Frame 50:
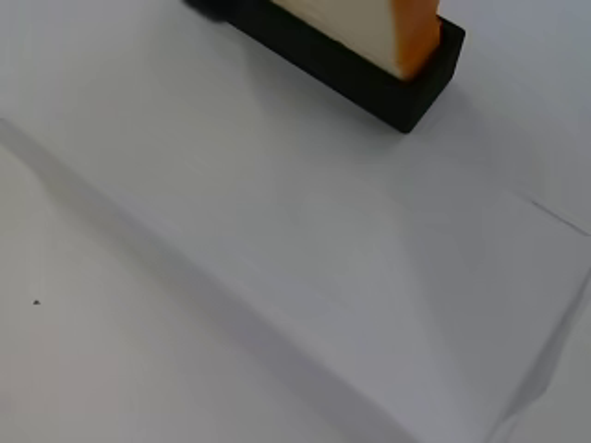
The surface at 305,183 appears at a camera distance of 0.21 meters.
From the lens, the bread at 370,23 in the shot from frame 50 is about 0.19 meters away.
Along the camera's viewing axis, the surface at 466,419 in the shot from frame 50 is 0.18 meters out.
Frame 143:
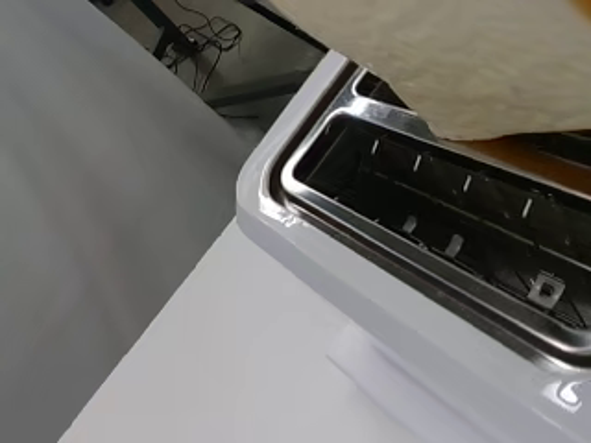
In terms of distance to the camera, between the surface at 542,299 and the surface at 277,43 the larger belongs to the surface at 277,43.
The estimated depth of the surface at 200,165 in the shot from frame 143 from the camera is 1.44 meters.
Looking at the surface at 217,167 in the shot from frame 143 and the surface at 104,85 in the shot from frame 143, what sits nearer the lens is the surface at 104,85 in the shot from frame 143.
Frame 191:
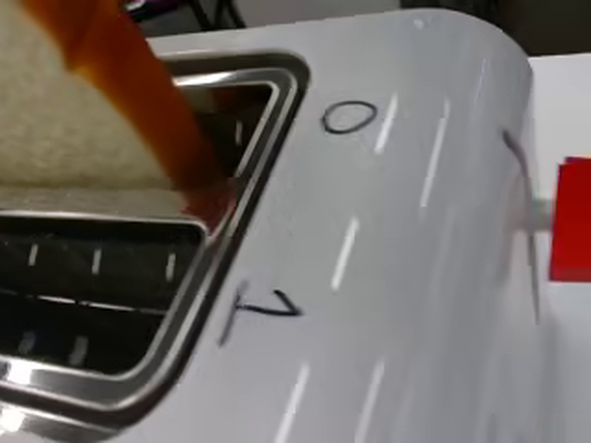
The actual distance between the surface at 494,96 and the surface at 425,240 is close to 0.04 meters.
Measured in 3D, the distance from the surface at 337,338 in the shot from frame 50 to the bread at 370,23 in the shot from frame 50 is 0.11 meters.
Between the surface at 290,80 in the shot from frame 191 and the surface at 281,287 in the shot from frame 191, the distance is 0.06 meters.
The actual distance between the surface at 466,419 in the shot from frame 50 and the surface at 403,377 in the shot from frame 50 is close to 0.02 meters.
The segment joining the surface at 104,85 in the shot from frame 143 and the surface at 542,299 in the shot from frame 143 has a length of 1.17 meters.
